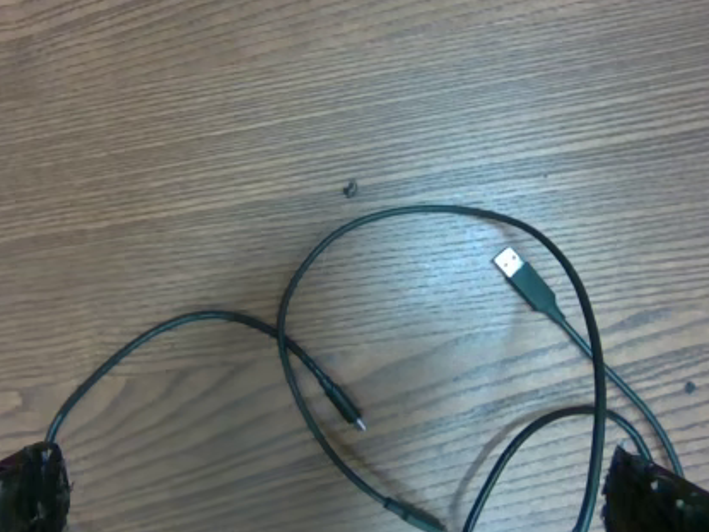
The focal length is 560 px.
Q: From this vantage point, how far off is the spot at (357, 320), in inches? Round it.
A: 12 in
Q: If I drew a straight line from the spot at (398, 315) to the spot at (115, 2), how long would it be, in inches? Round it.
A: 10 in
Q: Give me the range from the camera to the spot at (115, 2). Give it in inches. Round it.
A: 13 in
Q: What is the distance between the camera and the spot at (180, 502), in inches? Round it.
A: 12 in
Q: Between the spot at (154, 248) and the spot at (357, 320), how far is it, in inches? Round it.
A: 5 in
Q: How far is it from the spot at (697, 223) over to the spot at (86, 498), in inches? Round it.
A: 15 in
